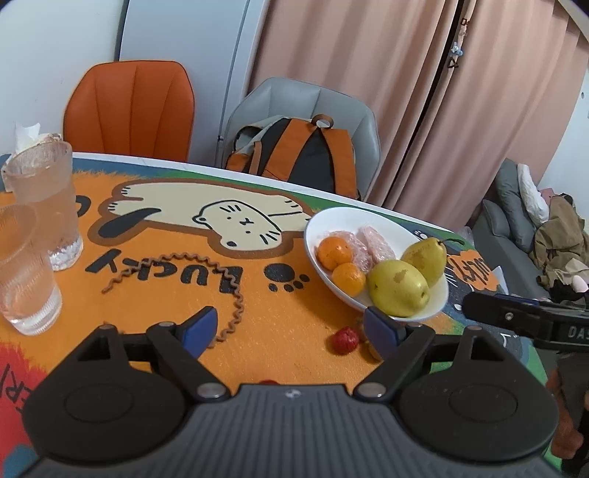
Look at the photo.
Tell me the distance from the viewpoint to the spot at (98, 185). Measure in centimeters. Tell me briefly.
The z-distance from the camera to the spot at (98, 185) is 35.7 centimeters.
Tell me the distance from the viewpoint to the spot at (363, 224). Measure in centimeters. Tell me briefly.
The z-distance from the camera to the spot at (363, 224) is 40.8 centimeters.
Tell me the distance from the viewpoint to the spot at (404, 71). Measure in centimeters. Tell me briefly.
The z-distance from the camera to the spot at (404, 71) is 121.3 centimeters.
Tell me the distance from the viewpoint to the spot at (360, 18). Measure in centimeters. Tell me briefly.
The z-distance from the camera to the spot at (360, 18) is 103.4 centimeters.
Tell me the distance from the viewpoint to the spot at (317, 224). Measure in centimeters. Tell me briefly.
The z-distance from the camera to the spot at (317, 224) is 35.4 centimeters.
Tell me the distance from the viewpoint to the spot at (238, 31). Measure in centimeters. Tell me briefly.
The z-distance from the camera to the spot at (238, 31) is 74.9 centimeters.
